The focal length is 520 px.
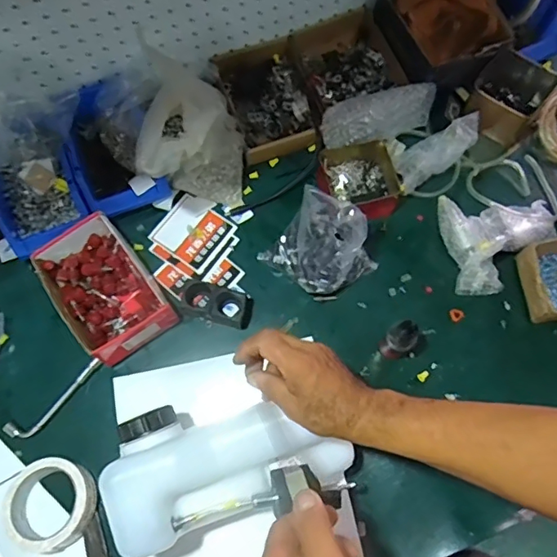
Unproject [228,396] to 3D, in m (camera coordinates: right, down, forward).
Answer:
(-0.067, 0.158, 0.692)

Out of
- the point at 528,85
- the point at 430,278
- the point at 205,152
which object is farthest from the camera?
the point at 528,85

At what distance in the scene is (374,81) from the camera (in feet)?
2.658

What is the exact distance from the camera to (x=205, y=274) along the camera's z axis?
2.379ft

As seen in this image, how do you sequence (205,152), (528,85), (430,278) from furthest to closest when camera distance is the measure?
1. (528,85)
2. (430,278)
3. (205,152)

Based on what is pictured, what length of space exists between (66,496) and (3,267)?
13.13 inches

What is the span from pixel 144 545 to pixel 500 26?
2.642 ft

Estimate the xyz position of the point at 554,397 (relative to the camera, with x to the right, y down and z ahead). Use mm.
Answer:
(347, 149, 646)

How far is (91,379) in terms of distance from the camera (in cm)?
68.0

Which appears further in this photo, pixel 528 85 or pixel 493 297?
pixel 528 85

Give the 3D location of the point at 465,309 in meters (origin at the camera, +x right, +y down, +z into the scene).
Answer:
(0.250, 0.041, 0.691)

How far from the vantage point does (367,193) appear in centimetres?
74.8

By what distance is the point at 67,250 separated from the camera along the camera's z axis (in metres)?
0.709

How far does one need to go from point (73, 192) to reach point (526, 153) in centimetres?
65.4

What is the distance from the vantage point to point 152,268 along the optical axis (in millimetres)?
726

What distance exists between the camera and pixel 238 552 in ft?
2.011

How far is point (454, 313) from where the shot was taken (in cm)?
69.0

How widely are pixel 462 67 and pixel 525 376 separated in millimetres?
451

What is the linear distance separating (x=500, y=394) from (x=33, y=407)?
60.4 cm

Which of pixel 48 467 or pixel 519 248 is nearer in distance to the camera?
pixel 48 467

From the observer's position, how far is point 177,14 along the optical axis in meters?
0.694

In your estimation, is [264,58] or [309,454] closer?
[309,454]

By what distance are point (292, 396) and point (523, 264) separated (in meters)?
0.390
